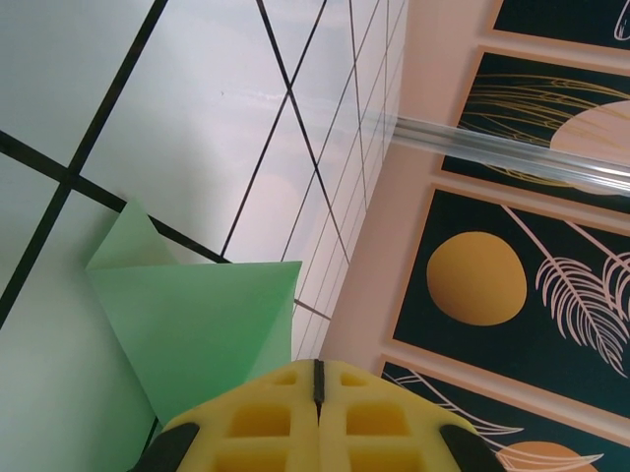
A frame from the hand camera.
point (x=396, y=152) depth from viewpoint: 792 mm.
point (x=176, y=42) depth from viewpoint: 120 mm.
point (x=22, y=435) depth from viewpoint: 107 mm.
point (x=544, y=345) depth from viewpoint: 668 mm.
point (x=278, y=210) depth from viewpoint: 254 mm.
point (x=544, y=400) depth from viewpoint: 645 mm.
